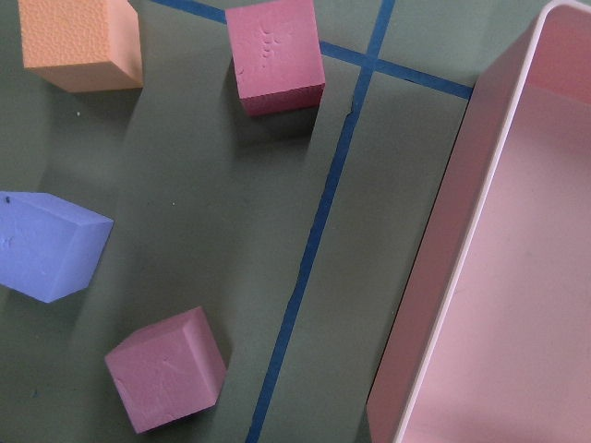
Compute the depth of the point at (388, 145) in camera coordinates.
1: 639 mm 2: 351 mm 3: 106 mm 4: 193 mm
Answer:
2
Estimate the true distance between the point at (8, 71) and the point at (200, 374).
1: 289 mm 2: 147 mm
Answer:
1
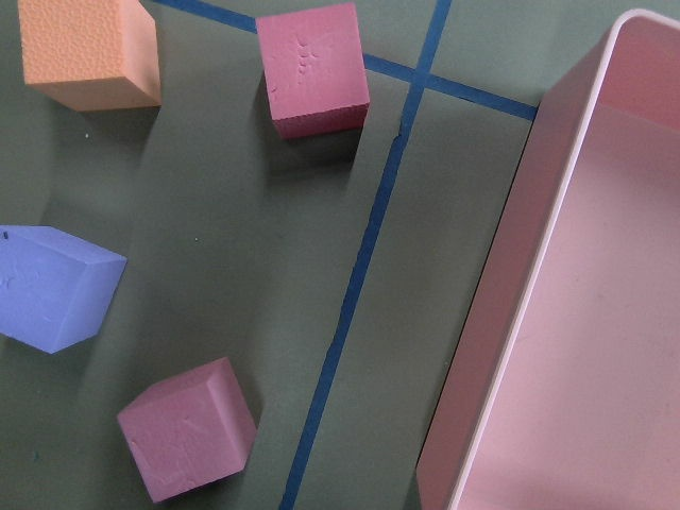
Compute the depth of the point at (162, 378) in camera coordinates.
1: 184 mm 2: 357 mm
Answer:
2
Estimate the true distance between the point at (68, 269) and the point at (162, 378).
1: 25 mm 2: 52 mm 3: 108 mm
Answer:
3
